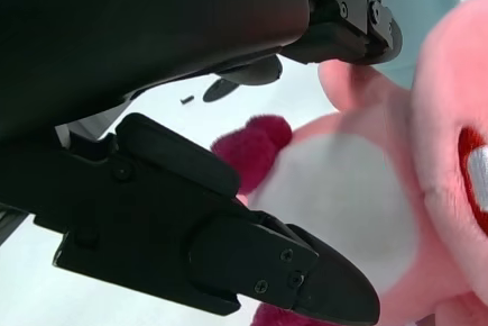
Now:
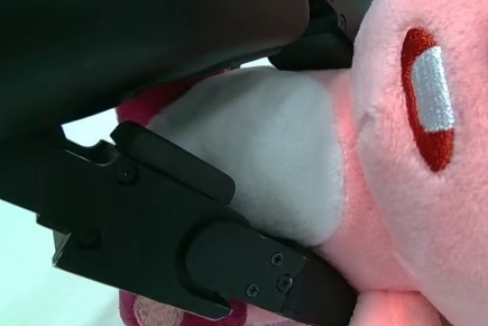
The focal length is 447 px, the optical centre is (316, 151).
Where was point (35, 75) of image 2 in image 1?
on the gripper
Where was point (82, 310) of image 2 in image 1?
out of view
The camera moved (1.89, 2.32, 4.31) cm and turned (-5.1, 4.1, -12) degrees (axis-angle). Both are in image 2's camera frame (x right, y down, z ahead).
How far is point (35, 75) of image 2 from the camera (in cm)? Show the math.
Same point in image 1: it moves with the camera, so can't triangulate
Depth ≈ 5.8 cm
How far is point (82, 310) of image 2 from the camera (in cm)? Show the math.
Same point in image 1: out of view, so can't triangulate
Depth ≈ 15.7 cm
